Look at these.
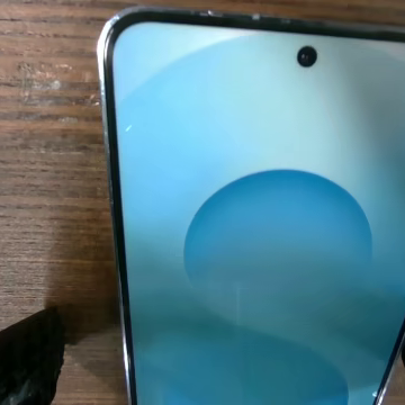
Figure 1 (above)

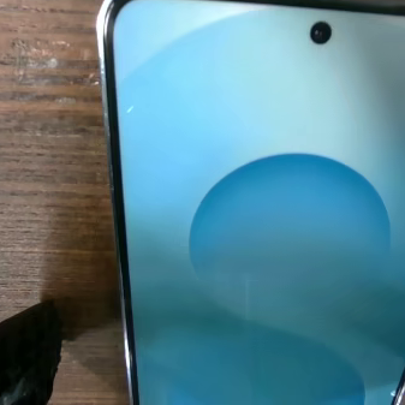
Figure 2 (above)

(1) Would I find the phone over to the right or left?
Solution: right
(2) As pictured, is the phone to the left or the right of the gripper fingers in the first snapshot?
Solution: right
